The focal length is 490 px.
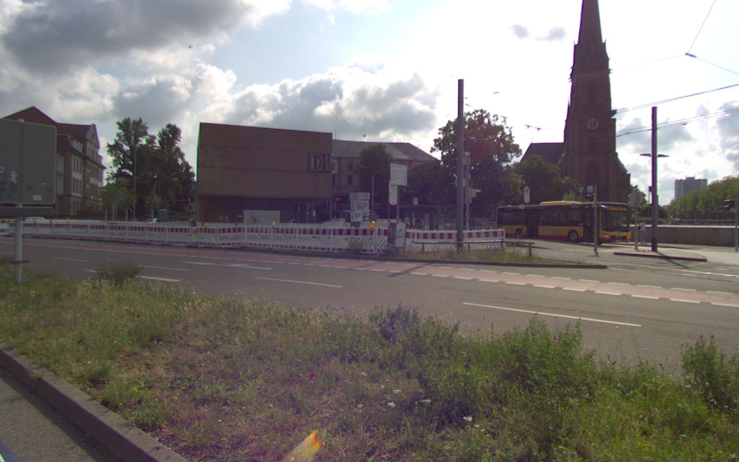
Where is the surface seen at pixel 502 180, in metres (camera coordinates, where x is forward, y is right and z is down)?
(78.31, 21.54, -8.00)

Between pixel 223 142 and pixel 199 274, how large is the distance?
67.2 ft

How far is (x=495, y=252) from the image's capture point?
59.0 ft

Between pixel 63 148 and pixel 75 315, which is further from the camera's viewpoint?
pixel 63 148

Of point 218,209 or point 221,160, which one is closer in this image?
point 221,160

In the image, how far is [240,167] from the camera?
109 feet

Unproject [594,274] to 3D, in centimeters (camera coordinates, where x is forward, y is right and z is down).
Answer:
(1399, 649, 120)

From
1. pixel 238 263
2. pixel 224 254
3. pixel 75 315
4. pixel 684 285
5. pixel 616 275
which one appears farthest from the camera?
pixel 224 254

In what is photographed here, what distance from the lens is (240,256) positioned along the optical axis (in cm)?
2039

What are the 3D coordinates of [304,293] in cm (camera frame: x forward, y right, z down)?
(1032, -136, 125)

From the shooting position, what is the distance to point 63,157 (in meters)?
10.3

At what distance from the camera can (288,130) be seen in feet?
112

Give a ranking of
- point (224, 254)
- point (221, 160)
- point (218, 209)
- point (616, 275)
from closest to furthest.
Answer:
point (616, 275) < point (224, 254) < point (221, 160) < point (218, 209)

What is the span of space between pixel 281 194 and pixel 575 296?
2656 centimetres

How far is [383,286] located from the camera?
1128 centimetres

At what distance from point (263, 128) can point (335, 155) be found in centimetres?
542

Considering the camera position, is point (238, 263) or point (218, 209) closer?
point (238, 263)

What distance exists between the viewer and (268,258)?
19.3 m

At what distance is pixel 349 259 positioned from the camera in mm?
18318

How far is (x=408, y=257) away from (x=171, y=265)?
317 inches

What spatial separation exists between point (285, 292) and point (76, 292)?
12.9 ft

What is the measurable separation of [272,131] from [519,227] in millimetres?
20353

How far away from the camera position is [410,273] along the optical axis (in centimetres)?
1354
